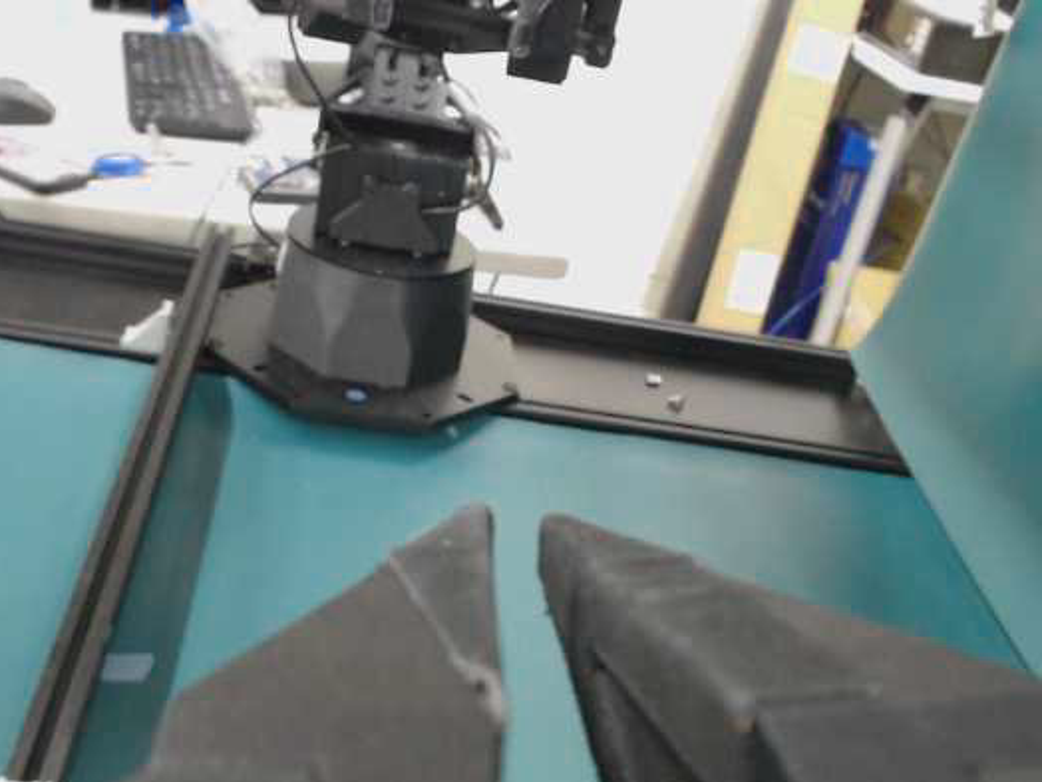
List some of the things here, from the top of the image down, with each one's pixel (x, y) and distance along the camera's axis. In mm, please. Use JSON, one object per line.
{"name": "black computer keyboard", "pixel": [175, 84], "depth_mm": 1359}
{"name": "cardboard box", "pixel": [796, 106], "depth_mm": 2241}
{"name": "blue box", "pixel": [828, 211], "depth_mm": 2699}

